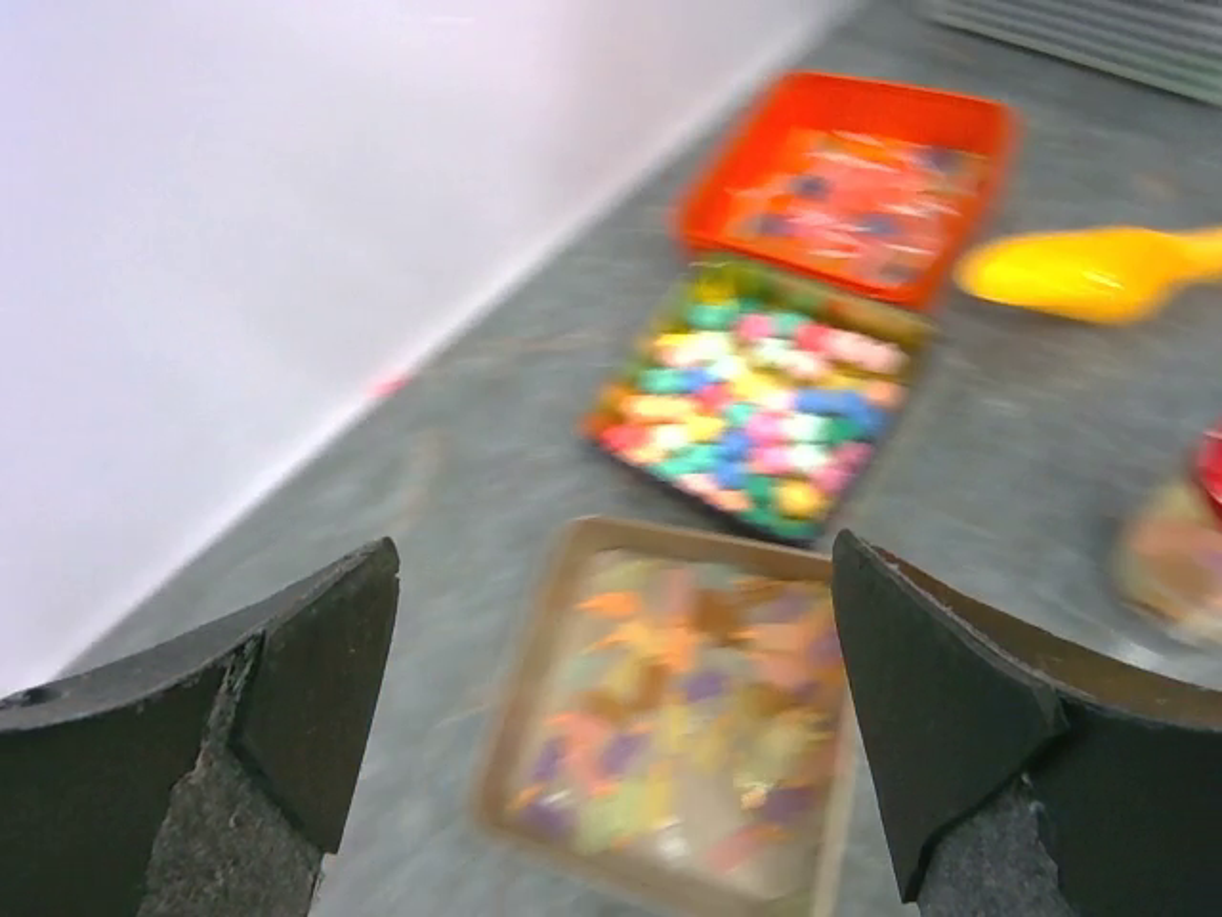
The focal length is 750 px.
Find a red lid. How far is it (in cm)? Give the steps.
Pixel: (753, 186)
Endpoints: (726, 144), (983, 212)
Apparent size = √((983 − 726)² + (212 − 144)²) = 266 px
Physical size ≈ 19.5 cm
Depth = focal length × physical size / apparent size = 750 × 19.5 / 266 = 55.0 cm
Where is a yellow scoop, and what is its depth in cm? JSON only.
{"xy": [1110, 276], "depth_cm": 44.9}
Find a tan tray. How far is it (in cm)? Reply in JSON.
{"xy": [646, 879], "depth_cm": 40.0}
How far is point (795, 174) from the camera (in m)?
0.606
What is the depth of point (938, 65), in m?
0.635
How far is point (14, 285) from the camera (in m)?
0.423
